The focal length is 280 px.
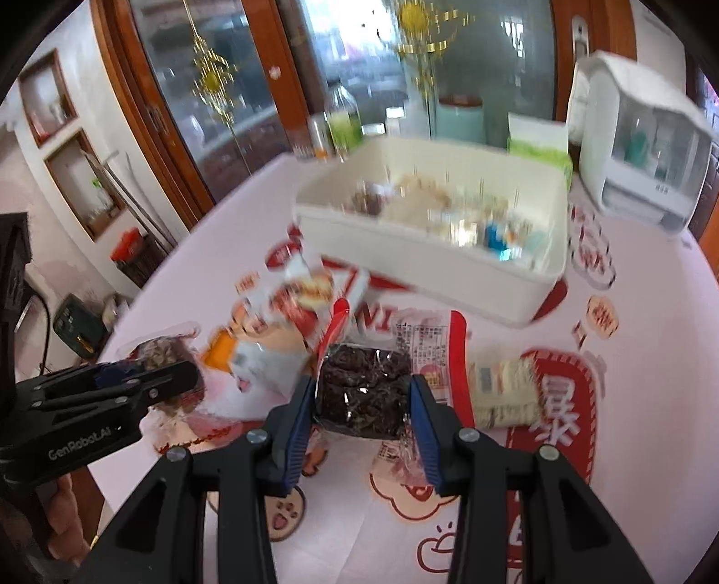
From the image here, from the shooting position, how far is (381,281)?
12.72 inches

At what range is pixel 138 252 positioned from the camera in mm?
1015

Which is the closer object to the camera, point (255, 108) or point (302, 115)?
point (302, 115)

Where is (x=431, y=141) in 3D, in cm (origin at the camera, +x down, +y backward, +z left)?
(-24.1, -38.5, -11.2)

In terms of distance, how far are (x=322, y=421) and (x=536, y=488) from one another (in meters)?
0.09

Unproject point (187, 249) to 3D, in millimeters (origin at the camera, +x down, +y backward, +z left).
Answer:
(-91, -487, 350)

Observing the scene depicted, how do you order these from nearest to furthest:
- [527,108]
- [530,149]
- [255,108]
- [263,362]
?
[263,362] < [530,149] < [527,108] < [255,108]

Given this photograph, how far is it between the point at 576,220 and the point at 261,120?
179.8 cm

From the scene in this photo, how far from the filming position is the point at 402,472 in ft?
0.61

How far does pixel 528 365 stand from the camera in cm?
20.9

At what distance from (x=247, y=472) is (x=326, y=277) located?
0.755ft

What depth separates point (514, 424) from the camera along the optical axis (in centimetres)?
18.5

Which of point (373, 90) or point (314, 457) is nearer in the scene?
point (314, 457)

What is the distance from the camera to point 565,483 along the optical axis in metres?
0.05

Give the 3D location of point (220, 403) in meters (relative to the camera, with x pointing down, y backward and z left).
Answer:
(0.118, -0.256, 0.150)

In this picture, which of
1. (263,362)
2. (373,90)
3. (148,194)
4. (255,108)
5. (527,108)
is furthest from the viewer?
(255,108)

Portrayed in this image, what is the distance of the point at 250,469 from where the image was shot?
60 mm

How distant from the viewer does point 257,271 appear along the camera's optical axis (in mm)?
384

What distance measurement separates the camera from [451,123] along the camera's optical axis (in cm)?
43.2

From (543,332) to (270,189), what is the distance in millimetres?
575

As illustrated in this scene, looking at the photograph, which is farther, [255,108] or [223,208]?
[255,108]

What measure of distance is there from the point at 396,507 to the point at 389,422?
130 mm

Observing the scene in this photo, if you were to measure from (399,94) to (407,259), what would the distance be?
486 millimetres
